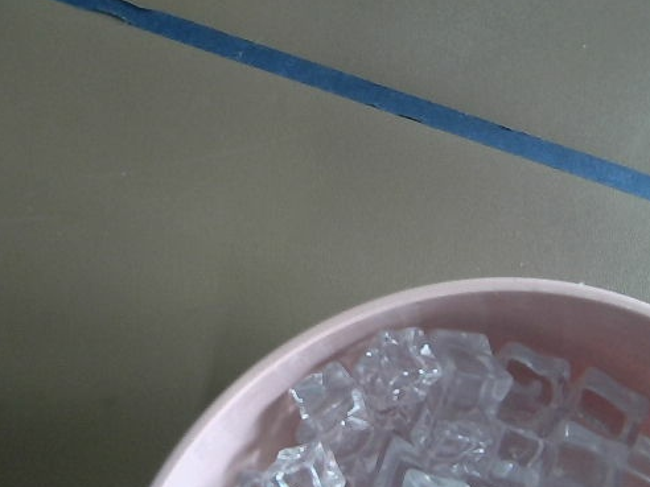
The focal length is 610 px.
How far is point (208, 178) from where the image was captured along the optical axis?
0.258m

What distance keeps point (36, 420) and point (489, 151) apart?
21.6 cm

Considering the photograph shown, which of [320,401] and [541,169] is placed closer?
[320,401]

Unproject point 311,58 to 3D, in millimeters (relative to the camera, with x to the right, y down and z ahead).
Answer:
(-6, -78, 263)

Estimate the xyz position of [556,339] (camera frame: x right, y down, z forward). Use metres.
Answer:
(0.074, 0.031, 0.192)

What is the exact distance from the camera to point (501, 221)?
0.823 feet

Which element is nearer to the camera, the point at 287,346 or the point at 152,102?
the point at 287,346

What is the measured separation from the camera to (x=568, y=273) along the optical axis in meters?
0.247

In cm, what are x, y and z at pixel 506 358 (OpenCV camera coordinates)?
(6.1, 3.8, 20.0)

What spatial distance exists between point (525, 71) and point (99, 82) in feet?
0.588

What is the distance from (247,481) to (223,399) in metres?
0.061

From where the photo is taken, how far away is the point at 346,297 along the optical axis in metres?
0.250

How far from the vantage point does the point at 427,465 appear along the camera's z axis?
19.2cm

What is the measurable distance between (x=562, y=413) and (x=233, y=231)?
14.4 centimetres

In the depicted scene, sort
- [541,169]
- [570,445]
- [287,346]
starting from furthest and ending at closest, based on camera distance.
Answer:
[541,169]
[570,445]
[287,346]

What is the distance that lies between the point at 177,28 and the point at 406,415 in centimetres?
18.6

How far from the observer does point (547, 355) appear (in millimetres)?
201

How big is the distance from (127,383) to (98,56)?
0.452 feet

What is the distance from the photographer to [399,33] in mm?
262

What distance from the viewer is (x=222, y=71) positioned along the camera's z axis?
0.864ft

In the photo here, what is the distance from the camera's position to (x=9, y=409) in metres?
0.250

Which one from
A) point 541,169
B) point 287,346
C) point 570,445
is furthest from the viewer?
point 541,169

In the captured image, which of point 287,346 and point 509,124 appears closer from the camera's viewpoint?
point 287,346
